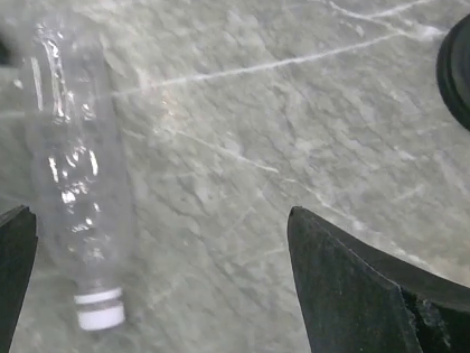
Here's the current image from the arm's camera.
[request] Is the claim 'the white cap near 92,321 is not on the right side of the photo' correct?
[reply] yes
[request] Where, right or left, would the bottle near 82,206 be in a left-right mirrored copy of the picture?
[reply] right
